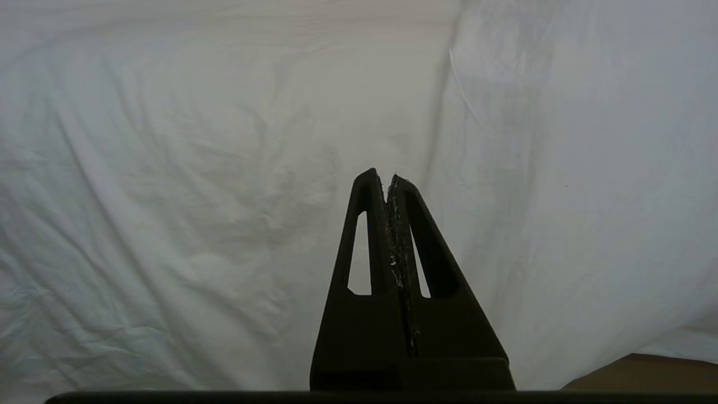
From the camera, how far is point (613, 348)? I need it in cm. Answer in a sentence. Point (613, 348) appears at a camera distance of 27.3 cm.
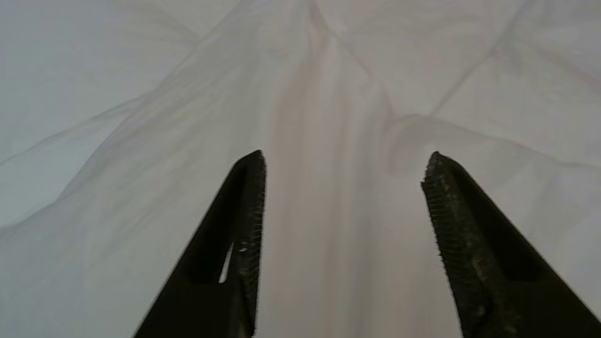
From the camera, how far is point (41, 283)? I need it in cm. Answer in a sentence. Point (41, 283) appears at a camera distance of 26.9 cm.
